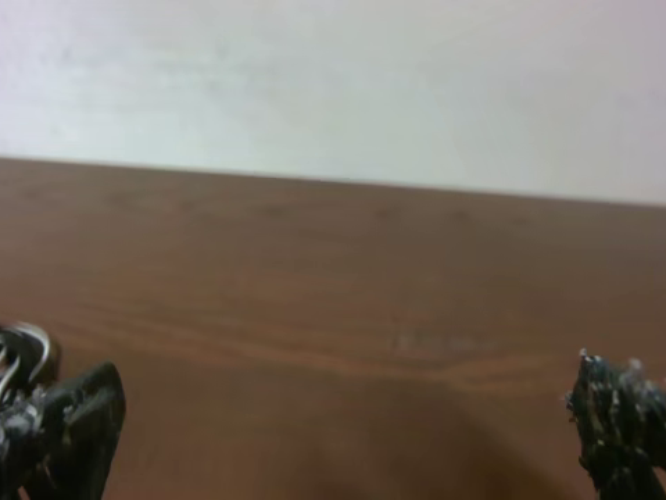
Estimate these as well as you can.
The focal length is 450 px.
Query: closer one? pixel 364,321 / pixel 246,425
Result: pixel 246,425
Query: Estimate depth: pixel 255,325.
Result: 0.366 m
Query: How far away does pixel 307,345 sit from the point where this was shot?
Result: 0.349 m
